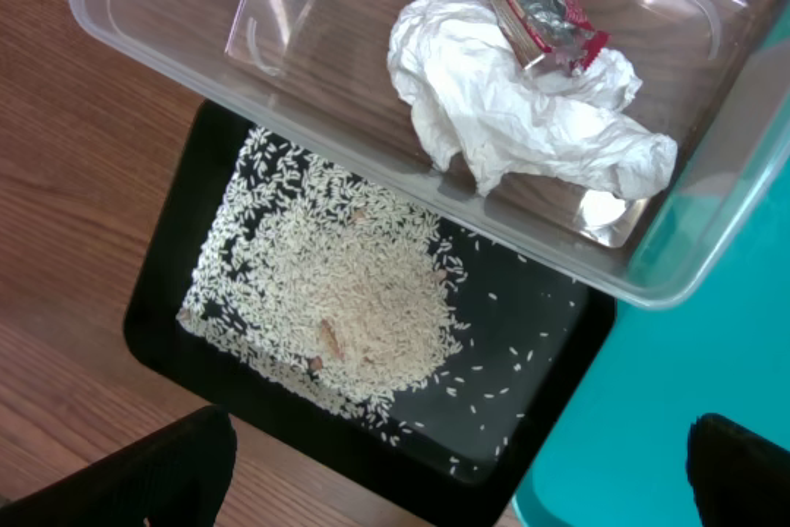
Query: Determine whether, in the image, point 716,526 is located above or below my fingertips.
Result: Below.
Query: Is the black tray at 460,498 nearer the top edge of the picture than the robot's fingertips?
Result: No.
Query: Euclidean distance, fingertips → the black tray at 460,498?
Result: 258 mm.
